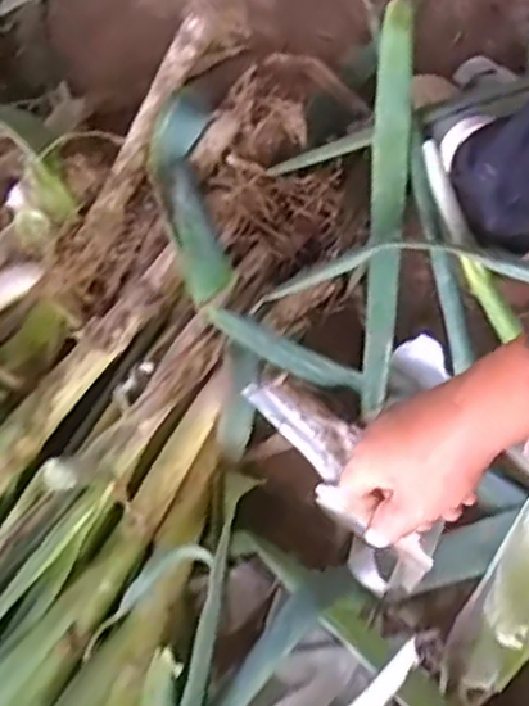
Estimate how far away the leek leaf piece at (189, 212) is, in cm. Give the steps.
Endpoints: (176, 95), (200, 306)
Actual span ≈ 17.7 cm
Apparent span = sqrt((200 - 176)^2 + (306 - 95)^2) = 212 px
Focal length ≈ 790 px
Distance from the camera = focal length * actual span / apparent span = 790 * 17.7 / 212 = 66.0 cm
